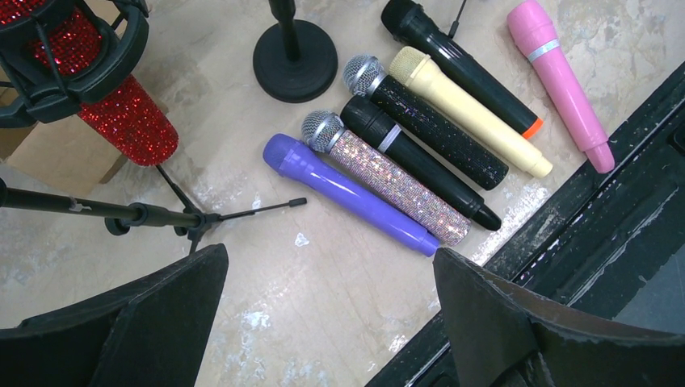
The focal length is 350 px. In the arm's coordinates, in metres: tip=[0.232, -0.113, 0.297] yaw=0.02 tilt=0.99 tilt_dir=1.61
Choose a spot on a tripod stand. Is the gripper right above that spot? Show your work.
Tripod stand: pixel (191, 222)
Spot straight below the gripper: (344, 250)
Error right in the image: about -0.162 m
Error up in the image: about 0.028 m
Image right, in the arm's axes = (cos(yaw), sin(yaw)) = (cos(0.02), sin(0.02)) = (1.000, 0.020)
Image up, in the arm's axes = (-sin(yaw), cos(yaw)) = (-0.020, 1.000)
Move = error right * image right + error up * image up = -0.162 * (1.000, 0.020) + 0.028 * (-0.020, 1.000) = (-0.163, 0.025) m
Target = tip + move = (0.232, -0.113) + (-0.163, 0.025) = (0.069, -0.088) m
Length of the move = sqrt((-0.163)^2 + 0.025^2) = 0.165 m
Lined up (within 0.02 m)? 0.165 >= 0.02, so no
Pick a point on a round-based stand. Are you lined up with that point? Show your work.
Round-based stand: pixel (296, 81)
Spot straight below the gripper: (344, 250)
Error right in the image: about -0.063 m
Error up in the image: about 0.210 m
Image right, in the arm's axes = (cos(yaw), sin(yaw)) = (cos(0.02), sin(0.02)) = (1.000, 0.020)
Image up, in the arm's axes = (-sin(yaw), cos(yaw)) = (-0.020, 1.000)
Move = error right * image right + error up * image up = -0.063 * (1.000, 0.020) + 0.210 * (-0.020, 1.000) = (-0.067, 0.209) m
Target = tip + move = (0.232, -0.113) + (-0.067, 0.209) = (0.165, 0.096) m
Length of the move = sqrt((-0.067)^2 + 0.209^2) = 0.219 m
Lined up (within 0.02 m)? 0.219 >= 0.02, so no
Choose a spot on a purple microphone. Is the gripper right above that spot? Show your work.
Purple microphone: pixel (288, 156)
Spot straight below the gripper: (344, 250)
Error right in the image: about -0.064 m
Error up in the image: about 0.105 m
Image right, in the arm's axes = (cos(yaw), sin(yaw)) = (cos(0.02), sin(0.02)) = (1.000, 0.020)
Image up, in the arm's axes = (-sin(yaw), cos(yaw)) = (-0.020, 1.000)
Move = error right * image right + error up * image up = -0.064 * (1.000, 0.020) + 0.105 * (-0.020, 1.000) = (-0.066, 0.104) m
Target = tip + move = (0.232, -0.113) + (-0.066, 0.104) = (0.166, -0.009) m
Length of the move = sqrt((-0.066)^2 + 0.104^2) = 0.123 m
Lined up (within 0.02 m)? 0.123 >= 0.02, so no
